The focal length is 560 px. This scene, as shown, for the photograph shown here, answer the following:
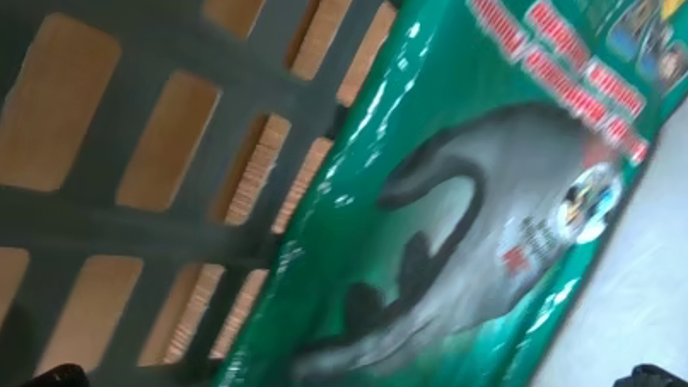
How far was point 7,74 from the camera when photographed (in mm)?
77

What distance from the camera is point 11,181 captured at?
84 mm

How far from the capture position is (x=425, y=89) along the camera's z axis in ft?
0.43

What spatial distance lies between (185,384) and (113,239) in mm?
46

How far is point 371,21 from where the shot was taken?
12.2cm

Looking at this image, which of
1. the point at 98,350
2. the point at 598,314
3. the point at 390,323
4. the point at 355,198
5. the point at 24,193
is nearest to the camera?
the point at 24,193

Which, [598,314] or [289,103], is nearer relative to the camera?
[289,103]

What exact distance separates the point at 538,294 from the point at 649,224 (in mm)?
54

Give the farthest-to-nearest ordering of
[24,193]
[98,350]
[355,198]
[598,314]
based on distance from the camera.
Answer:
[598,314]
[355,198]
[98,350]
[24,193]

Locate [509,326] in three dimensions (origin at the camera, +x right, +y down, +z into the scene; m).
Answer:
(0.058, 0.047, 0.192)

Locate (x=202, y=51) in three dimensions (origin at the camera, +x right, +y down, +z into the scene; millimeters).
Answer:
(-25, -25, 98)

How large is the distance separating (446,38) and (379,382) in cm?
10.1

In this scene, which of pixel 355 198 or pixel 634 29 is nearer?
pixel 355 198

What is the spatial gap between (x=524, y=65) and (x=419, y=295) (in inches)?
2.81

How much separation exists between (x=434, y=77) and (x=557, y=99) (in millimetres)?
53

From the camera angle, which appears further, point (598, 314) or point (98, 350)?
point (598, 314)

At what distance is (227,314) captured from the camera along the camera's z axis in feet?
0.43

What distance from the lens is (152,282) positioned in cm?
11.2

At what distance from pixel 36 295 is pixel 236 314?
0.152 ft

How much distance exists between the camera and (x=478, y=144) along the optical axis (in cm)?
15.3

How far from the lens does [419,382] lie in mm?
176

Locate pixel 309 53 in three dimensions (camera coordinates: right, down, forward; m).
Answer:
(-0.007, -0.029, 0.116)

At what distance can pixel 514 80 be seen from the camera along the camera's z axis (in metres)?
0.15
